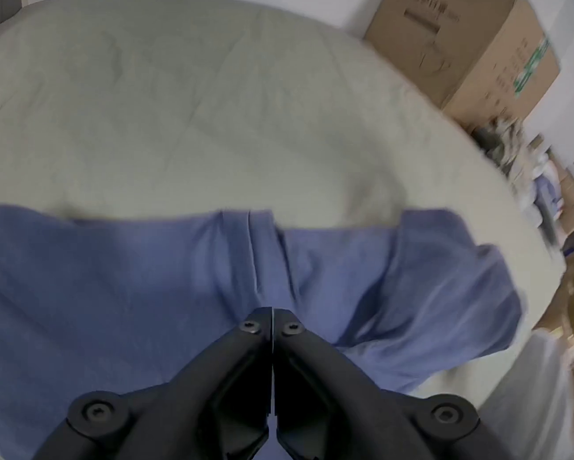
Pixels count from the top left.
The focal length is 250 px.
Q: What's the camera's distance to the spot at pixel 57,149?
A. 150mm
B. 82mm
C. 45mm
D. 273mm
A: A.
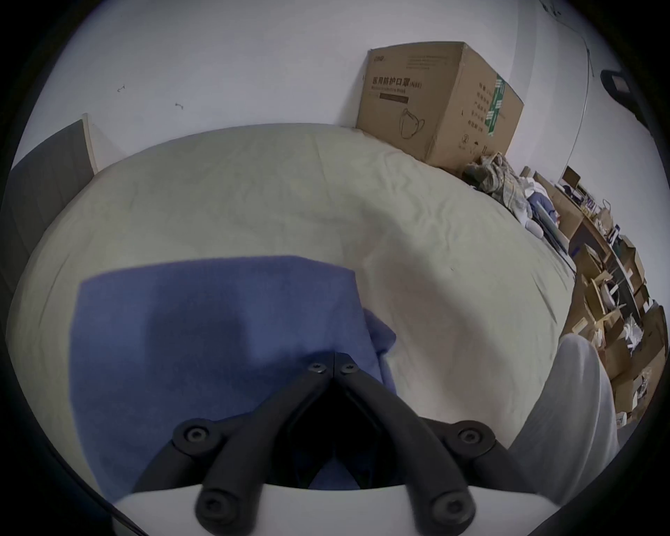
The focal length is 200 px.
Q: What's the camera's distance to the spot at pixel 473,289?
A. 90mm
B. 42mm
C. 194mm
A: C.
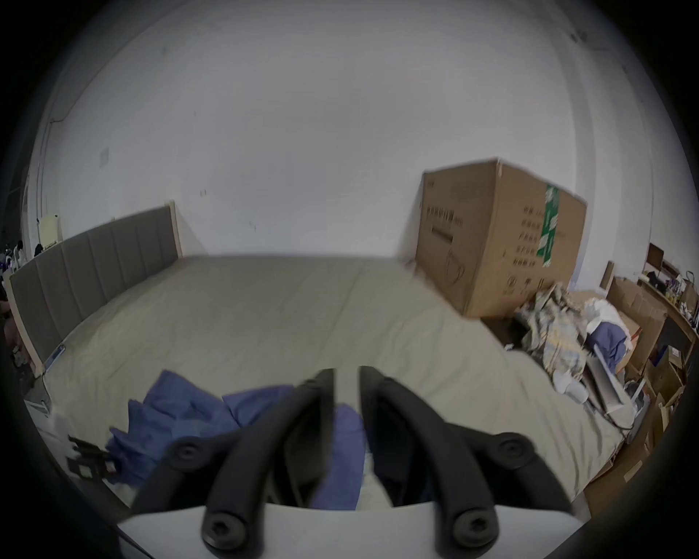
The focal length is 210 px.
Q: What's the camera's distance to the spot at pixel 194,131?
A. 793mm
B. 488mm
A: A.
